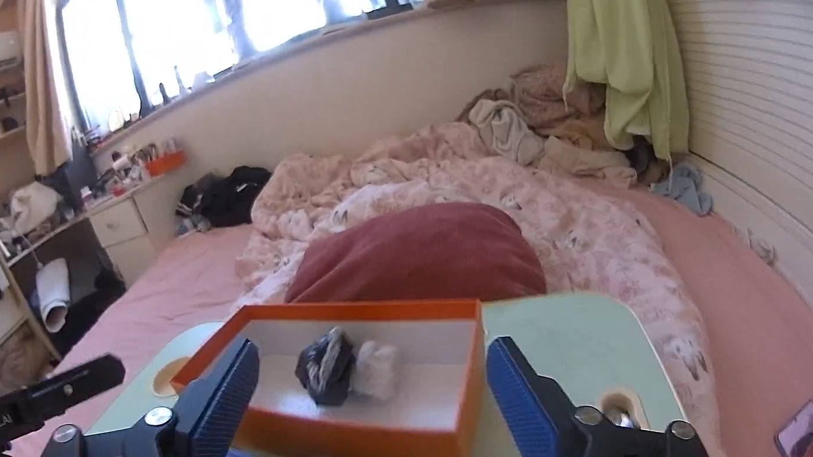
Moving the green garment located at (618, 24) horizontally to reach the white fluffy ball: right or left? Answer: left
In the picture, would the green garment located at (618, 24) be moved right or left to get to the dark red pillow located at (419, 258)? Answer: left
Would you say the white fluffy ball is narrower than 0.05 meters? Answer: Yes
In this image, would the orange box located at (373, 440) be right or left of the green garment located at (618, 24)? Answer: left
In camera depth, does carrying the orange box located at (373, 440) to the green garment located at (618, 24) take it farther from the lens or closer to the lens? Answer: farther
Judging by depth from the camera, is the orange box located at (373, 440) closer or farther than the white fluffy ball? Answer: closer
